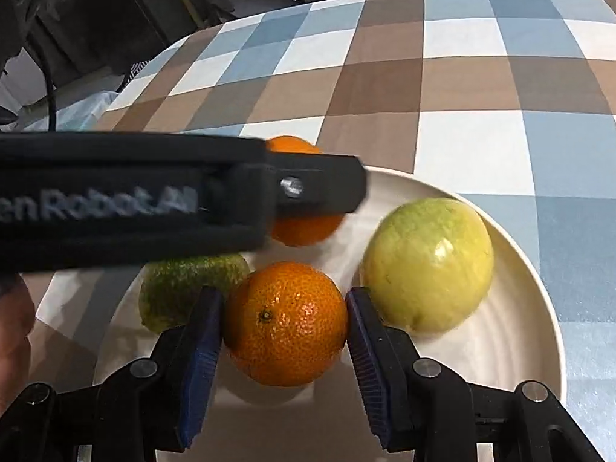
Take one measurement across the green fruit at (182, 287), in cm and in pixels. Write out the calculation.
Physical span ≈ 5.4 cm
Opposite edges: (138, 304), (248, 263)
Apparent span = √((248 - 138)² + (304 - 263)²) = 117 px
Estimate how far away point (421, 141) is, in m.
0.212
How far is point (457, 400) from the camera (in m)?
0.063
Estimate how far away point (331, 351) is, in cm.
11.1
